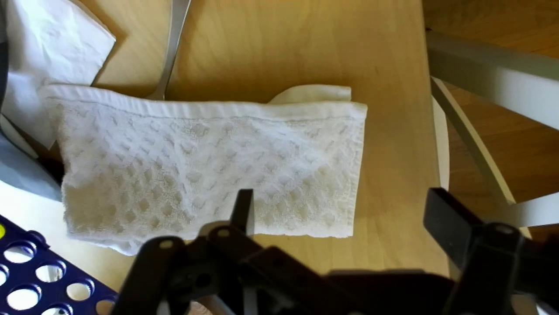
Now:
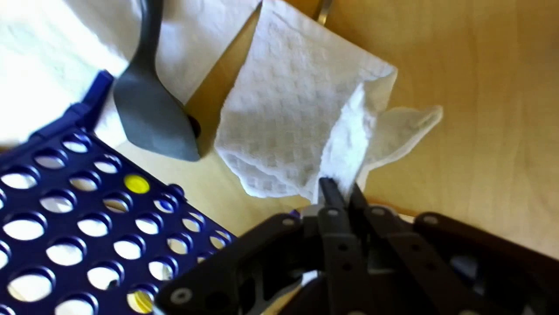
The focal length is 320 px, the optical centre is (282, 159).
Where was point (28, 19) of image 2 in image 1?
out of view
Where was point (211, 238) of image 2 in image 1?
[73, 286]
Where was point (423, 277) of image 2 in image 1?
on the gripper
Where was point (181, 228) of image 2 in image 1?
[35, 279]
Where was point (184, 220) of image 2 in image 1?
[44, 269]
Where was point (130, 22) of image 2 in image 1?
out of view
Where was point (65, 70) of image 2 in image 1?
out of view
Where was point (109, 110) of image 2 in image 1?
out of view
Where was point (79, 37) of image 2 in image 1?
out of view
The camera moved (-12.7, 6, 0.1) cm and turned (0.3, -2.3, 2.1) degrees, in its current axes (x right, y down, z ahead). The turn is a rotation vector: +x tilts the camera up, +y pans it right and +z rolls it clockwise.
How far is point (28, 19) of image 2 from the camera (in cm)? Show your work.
Same point in image 1: out of view, so can't triangulate
Depth by eye ~ 32.9 cm
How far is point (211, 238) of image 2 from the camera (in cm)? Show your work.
Same point in image 1: (73, 286)
Lens distortion: small
Without the rotation = (73, 286) rotated by (-0.3, 2.3, -2.1) degrees = (95, 292)
Parallax in x = 95 - 211 = -116 px
Pixels from centre = 95 - 282 = -187 px
Depth = (focal length * move right - pixels from centre * move ahead) / parallax = (320 * (-12.7) - (-187) * 0.1) / (-116) = (-4064 - (-18.7)) / (-116) = -4045.3 / (-116) = 34.9 cm
